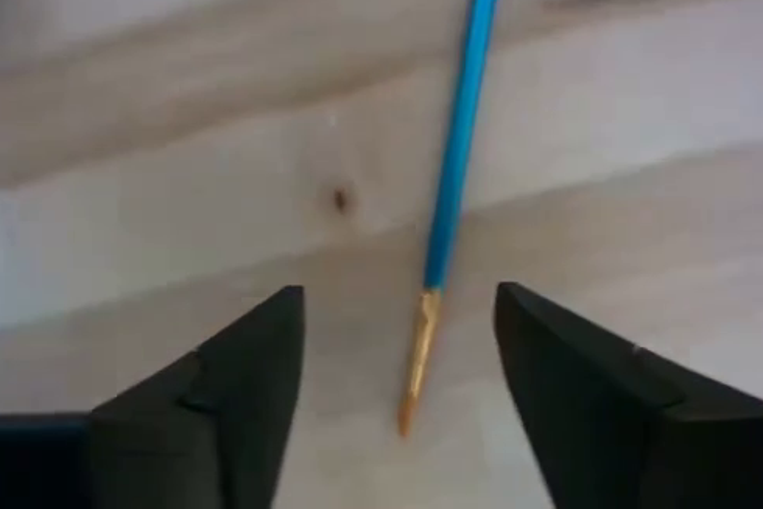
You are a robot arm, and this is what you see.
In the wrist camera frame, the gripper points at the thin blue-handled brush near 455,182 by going up.
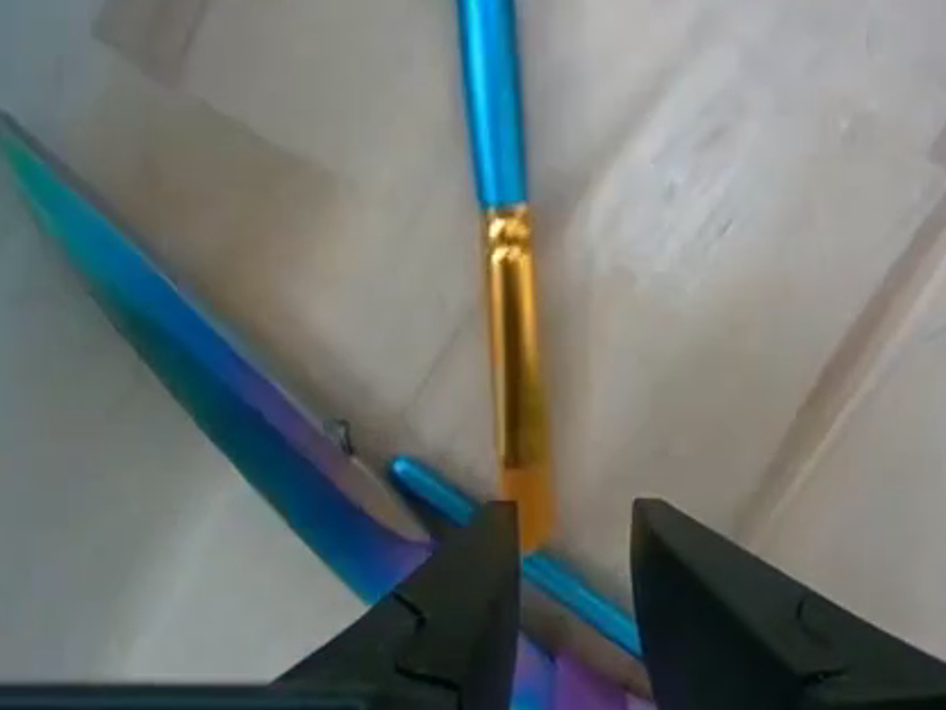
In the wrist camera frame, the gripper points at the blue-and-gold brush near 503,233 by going up.
